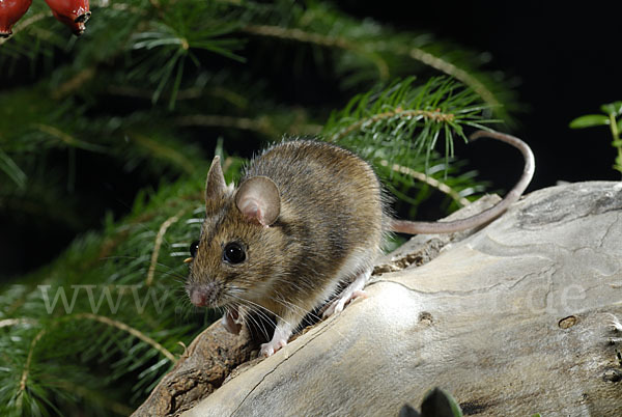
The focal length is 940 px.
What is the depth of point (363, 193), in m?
0.347
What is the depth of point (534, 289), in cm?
30.5
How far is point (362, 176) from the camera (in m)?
0.350
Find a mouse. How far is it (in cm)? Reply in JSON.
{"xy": [304, 233], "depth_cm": 33.7}
